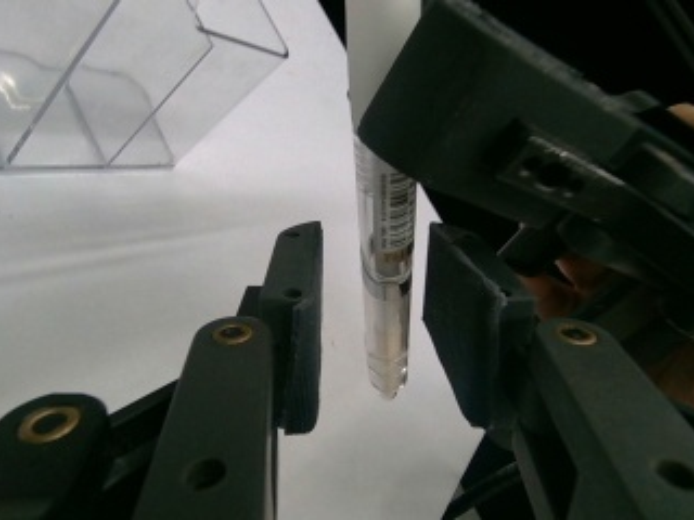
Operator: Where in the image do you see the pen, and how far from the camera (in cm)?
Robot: (387, 232), 9.7 centimeters
